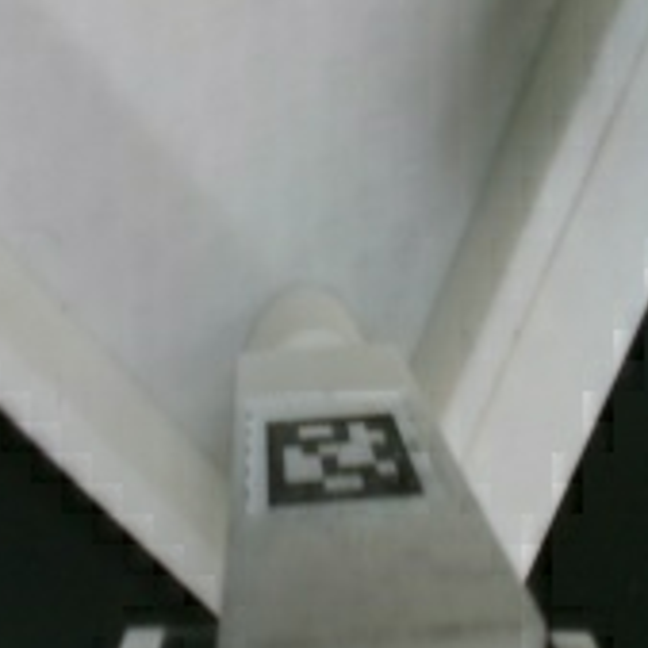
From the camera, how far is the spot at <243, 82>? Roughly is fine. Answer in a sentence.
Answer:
In this image, the depth of the spot at <243, 82> is roughly 14 cm.
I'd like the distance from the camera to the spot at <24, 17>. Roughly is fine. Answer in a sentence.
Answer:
The estimated depth of the spot at <24, 17> from the camera is 13 cm.
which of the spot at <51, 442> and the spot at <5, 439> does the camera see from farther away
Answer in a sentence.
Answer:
Seen from the camera, of the spot at <51, 442> and the spot at <5, 439> the further one is the spot at <5, 439>.
